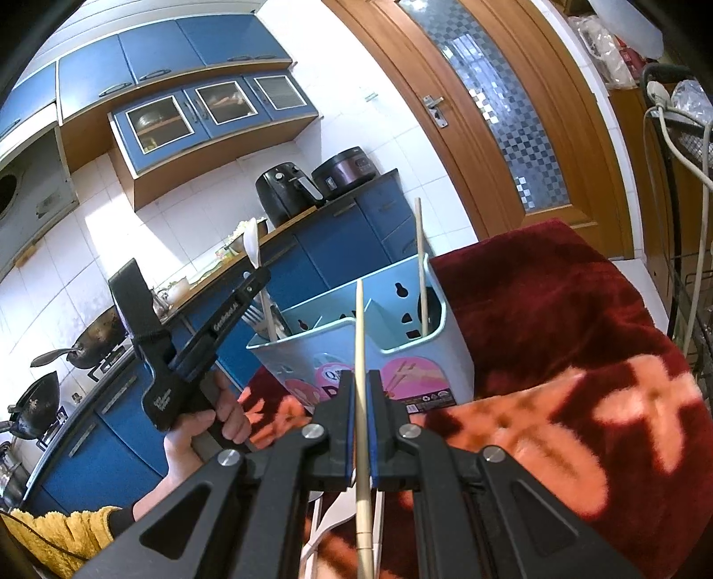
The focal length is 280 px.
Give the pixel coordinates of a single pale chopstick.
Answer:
(359, 330)

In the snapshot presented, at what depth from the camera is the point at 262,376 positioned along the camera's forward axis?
45.1 cm

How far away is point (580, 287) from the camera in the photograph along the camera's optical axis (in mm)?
201

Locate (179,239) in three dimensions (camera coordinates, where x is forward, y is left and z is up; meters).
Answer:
(1.044, 0.828, 0.325)

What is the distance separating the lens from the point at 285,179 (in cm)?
109.7

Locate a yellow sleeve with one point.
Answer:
(67,530)

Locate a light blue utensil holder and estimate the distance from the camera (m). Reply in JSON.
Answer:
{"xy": [400, 356], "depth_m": 0.191}

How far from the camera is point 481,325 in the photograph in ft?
0.876

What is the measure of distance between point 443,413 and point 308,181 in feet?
3.739

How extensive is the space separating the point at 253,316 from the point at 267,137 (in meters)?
1.381

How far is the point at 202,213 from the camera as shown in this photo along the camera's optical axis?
1127 mm

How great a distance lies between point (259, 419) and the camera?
33.7cm

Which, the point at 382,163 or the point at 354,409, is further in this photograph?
the point at 382,163

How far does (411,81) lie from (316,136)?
2.314ft

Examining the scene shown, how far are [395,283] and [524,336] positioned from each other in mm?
133

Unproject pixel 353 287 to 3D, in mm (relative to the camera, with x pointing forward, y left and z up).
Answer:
(245, 4, 19)

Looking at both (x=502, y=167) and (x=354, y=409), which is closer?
(x=354, y=409)

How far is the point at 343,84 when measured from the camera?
1.116 metres

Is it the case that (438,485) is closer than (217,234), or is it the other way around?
(438,485)

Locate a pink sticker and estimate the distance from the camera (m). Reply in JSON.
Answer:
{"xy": [414, 379], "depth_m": 0.201}

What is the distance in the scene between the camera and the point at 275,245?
84.4cm
